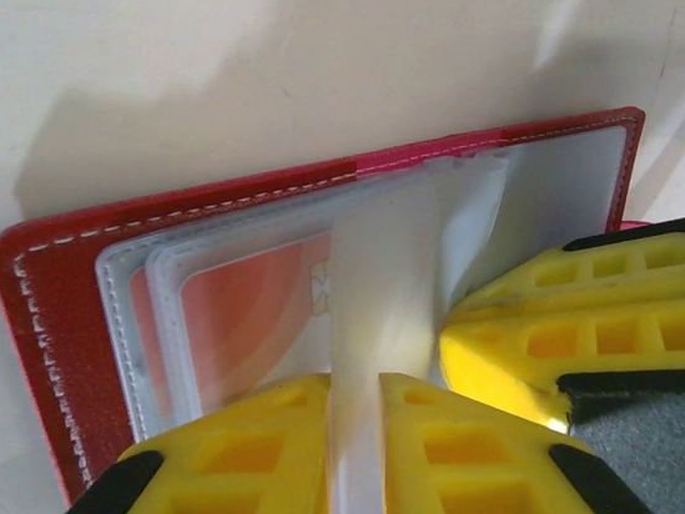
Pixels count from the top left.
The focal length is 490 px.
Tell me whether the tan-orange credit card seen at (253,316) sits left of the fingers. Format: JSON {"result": true}
